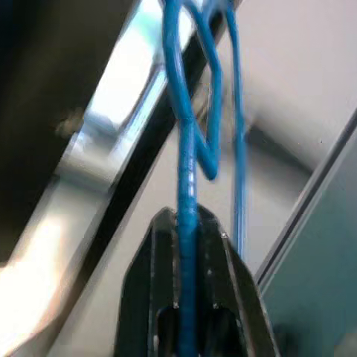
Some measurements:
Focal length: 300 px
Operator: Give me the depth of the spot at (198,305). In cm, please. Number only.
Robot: 7.1
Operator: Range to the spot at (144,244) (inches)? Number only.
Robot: 3.3
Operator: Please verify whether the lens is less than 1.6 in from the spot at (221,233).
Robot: no
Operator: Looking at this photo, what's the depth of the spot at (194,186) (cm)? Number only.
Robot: 9.2
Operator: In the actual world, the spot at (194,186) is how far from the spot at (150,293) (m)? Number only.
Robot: 0.035
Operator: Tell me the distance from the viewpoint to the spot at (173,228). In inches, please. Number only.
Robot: 3.4
